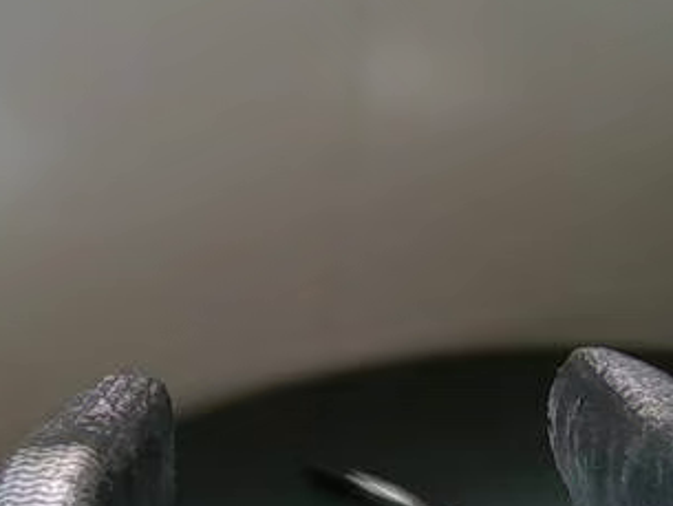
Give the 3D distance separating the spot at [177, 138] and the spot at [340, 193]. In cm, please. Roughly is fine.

around 8 cm

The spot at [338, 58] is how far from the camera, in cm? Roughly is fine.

around 34 cm

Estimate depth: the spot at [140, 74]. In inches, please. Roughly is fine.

around 12 in

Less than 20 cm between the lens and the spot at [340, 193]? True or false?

false

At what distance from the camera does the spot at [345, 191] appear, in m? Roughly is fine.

around 0.37 m

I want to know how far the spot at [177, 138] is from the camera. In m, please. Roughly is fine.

around 0.32 m

